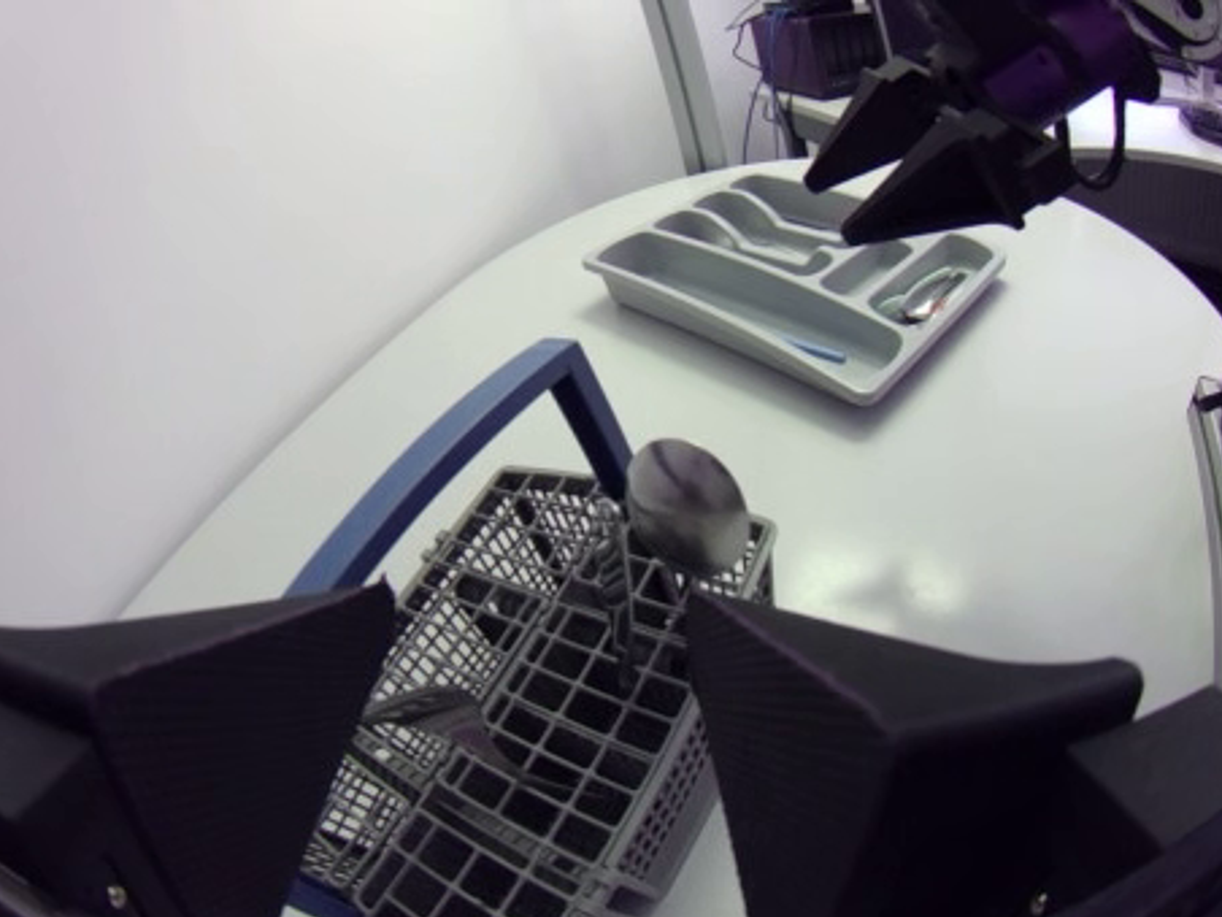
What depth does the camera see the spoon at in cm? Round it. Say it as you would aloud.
Eighteen centimetres
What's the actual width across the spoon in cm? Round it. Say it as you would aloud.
Four centimetres
